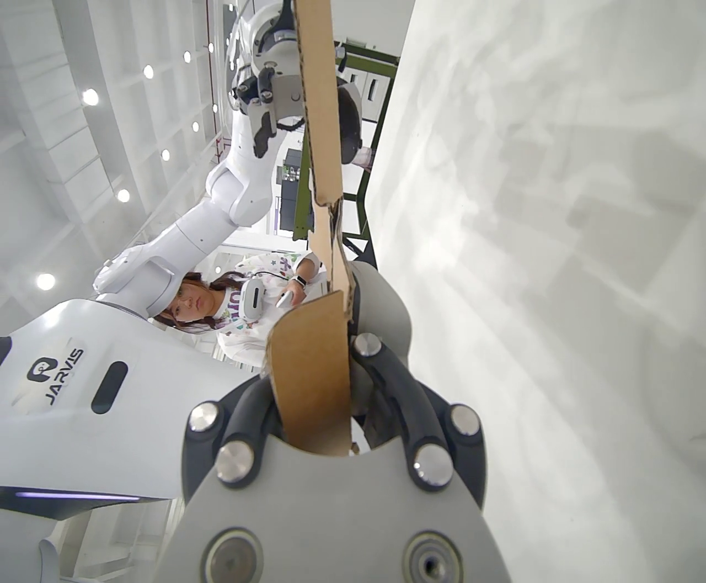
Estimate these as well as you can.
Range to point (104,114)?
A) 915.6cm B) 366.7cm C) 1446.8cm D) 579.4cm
B
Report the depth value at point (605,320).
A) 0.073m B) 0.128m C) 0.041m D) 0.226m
B
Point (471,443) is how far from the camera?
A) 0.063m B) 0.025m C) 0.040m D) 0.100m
A
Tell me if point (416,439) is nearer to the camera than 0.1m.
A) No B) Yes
B
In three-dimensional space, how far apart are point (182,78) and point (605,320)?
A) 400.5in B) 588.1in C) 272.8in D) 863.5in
C
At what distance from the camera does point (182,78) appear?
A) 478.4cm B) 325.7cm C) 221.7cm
A
